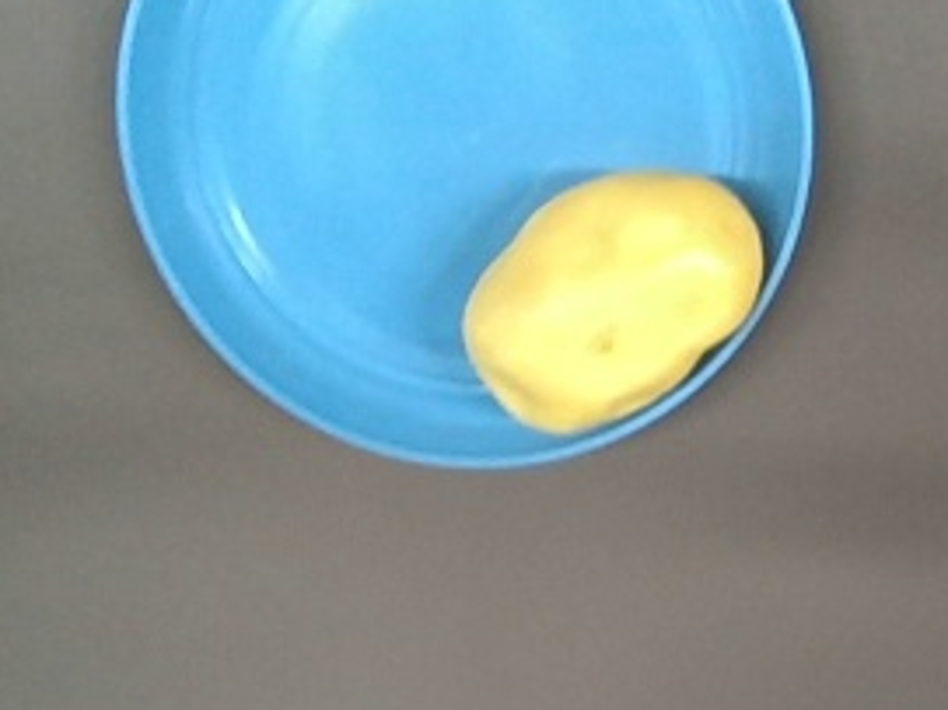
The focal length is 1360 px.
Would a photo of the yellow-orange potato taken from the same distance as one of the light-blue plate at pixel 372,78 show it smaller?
Yes.
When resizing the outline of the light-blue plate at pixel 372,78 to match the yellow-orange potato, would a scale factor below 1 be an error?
No.
